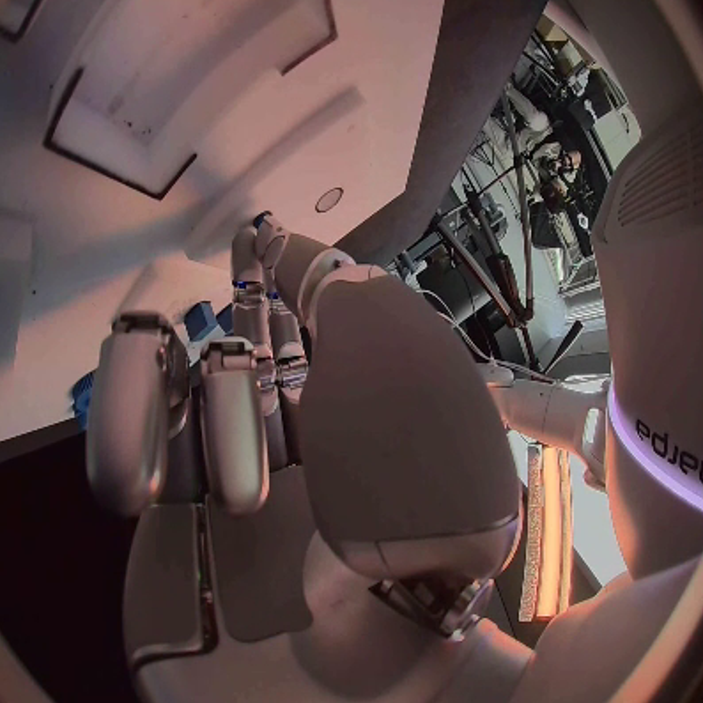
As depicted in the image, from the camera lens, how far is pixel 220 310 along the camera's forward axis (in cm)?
19.0

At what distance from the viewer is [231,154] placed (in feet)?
0.250

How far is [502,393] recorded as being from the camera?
16.56 inches

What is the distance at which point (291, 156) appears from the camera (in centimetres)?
9.3

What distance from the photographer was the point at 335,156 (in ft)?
0.373

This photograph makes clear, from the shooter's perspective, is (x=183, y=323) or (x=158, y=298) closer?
(x=158, y=298)

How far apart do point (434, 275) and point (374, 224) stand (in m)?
1.347

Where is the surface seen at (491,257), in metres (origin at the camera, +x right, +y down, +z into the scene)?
(0.456, -0.230, 0.679)

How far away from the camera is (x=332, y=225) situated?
197 millimetres

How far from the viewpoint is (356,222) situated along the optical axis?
9.11 inches

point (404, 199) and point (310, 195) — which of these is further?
point (404, 199)

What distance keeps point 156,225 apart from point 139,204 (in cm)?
1.6

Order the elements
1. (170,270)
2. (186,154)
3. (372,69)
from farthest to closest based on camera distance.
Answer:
(170,270)
(372,69)
(186,154)

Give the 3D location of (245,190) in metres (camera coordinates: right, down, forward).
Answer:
(-0.049, -0.061, 0.095)

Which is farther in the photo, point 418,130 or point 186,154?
point 418,130

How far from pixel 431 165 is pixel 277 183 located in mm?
203

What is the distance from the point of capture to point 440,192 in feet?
1.111

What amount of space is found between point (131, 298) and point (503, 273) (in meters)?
0.798

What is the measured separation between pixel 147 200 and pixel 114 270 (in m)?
0.039

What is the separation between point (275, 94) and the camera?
0.209 ft

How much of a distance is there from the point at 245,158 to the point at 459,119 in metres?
0.197

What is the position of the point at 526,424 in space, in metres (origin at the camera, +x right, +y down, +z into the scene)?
(0.334, 0.116, 0.386)

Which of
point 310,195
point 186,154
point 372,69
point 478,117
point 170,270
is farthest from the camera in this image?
point 478,117
